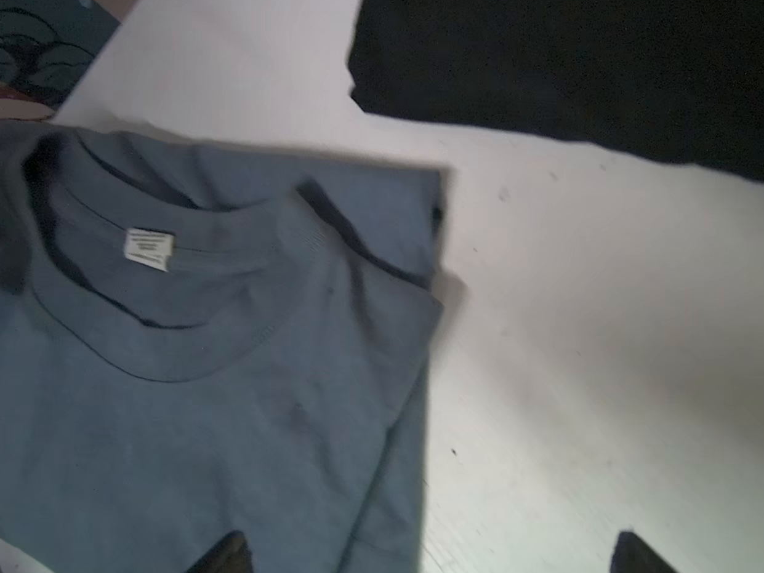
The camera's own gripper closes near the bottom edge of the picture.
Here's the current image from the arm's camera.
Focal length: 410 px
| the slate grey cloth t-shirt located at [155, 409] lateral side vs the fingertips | Left |
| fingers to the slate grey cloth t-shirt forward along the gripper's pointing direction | 0.10 m |
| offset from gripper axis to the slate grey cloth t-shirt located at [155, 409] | 0.14 m left; 0.04 m down |
